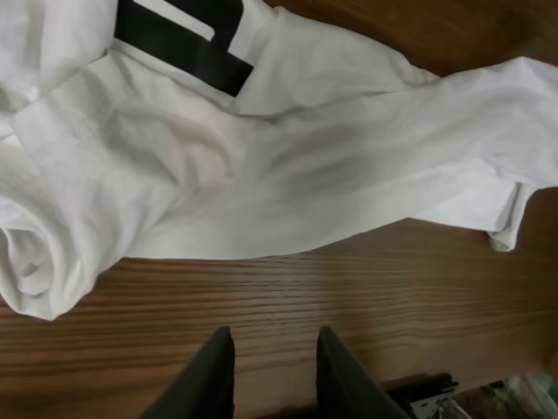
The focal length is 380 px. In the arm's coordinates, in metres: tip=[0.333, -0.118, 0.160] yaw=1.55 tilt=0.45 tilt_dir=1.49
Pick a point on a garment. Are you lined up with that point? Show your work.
Garment: pixel (142, 128)
Spot straight below the gripper: (169, 169)
Gap right in the picture ~ -0.009 m
Gap up in the picture ~ 0.021 m
Picture right, in the arm's axes = (cos(yaw), sin(yaw)) = (cos(1.55), sin(1.55)) = (0.021, 1.000)
Picture up, in the arm's axes = (-sin(yaw), cos(yaw)) = (-1.000, 0.021)
Move = gap right * picture right + gap up * picture up = -0.009 * (0.021, 1.000) + 0.021 * (-1.000, 0.021) = (-0.021, -0.009) m
Target = tip + move = (0.333, -0.118) + (-0.021, -0.009) = (0.312, -0.127) m
Distance to move = sqrt((-0.021)**2 + (-0.009)**2) = 0.023 m
Lined up (within 0.02 m)? 0.023 >= 0.02, so no
